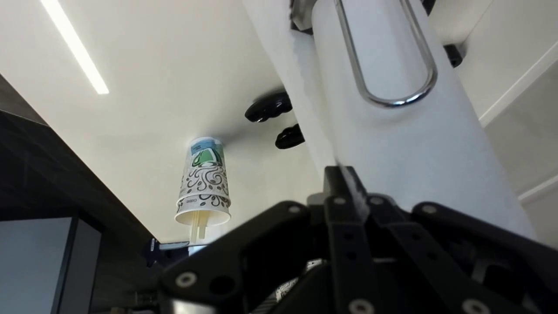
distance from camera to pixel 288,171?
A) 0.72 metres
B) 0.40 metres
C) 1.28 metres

A

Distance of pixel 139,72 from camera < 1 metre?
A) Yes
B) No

A

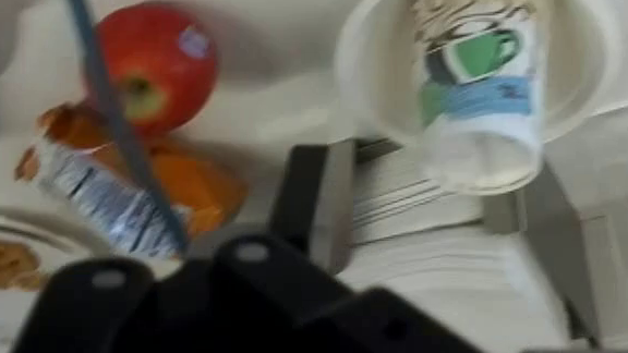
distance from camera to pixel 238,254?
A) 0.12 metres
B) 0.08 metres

A

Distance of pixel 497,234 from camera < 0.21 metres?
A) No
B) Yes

A

